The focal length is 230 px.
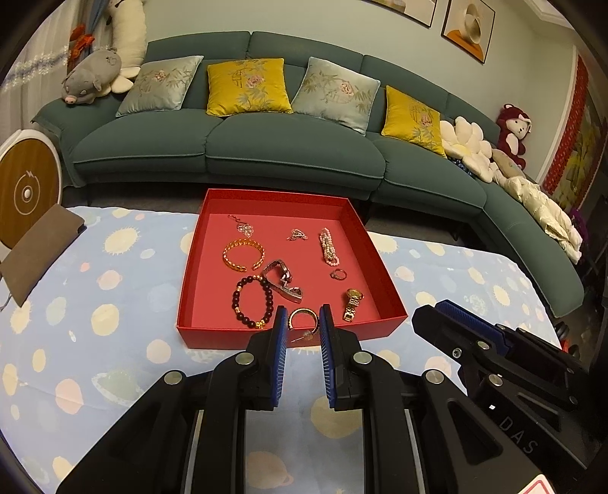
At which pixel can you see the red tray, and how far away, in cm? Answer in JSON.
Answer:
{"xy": [380, 262], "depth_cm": 29.9}

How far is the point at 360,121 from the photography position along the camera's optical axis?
3.446 ft

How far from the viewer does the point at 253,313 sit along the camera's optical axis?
0.261 metres

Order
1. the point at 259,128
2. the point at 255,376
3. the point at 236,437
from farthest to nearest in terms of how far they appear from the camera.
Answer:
the point at 259,128
the point at 255,376
the point at 236,437

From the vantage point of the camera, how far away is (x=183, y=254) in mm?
300

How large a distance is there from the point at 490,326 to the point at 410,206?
3.322ft

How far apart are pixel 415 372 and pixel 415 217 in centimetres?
127.9

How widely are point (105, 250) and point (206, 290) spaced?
196mm

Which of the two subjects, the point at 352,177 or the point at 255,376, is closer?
the point at 255,376

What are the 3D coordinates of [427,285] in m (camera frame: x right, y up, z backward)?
(0.205, -0.050, -0.355)

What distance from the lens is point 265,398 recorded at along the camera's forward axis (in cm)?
6.6

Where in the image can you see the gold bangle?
[243, 254]

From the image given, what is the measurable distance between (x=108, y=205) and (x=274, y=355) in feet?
4.287

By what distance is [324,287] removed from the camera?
312mm

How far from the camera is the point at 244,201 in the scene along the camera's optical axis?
1.205ft

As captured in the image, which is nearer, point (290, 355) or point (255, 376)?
point (255, 376)

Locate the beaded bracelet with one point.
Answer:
(254,302)

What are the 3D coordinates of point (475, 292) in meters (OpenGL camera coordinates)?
(0.332, -0.072, -0.370)

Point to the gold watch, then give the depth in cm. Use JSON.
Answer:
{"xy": [352, 300], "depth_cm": 28.3}

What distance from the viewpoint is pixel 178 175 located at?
2.621ft

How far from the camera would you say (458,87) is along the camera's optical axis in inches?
46.52
